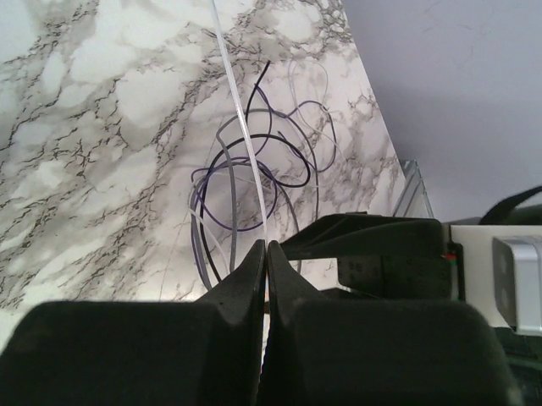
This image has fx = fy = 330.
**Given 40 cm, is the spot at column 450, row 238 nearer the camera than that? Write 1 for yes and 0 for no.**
1

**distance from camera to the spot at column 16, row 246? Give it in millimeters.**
It's about 194 mm away.

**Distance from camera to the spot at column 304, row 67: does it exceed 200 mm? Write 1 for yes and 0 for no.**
1

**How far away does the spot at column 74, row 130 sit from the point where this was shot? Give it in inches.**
It's 8.8 in away.

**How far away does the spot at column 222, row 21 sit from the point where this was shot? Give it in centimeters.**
It's roughly 32.9 cm from the lens.

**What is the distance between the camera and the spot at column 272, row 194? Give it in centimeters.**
The camera is 36.0 cm from the spot at column 272, row 194.

